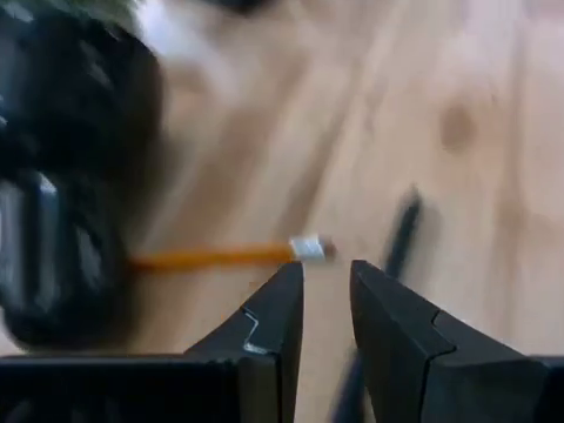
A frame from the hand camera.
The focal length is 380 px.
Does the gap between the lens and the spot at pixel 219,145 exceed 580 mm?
No.
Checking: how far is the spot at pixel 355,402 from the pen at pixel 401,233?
79 mm.
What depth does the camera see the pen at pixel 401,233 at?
182 mm.
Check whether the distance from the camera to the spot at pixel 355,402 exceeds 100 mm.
Yes.
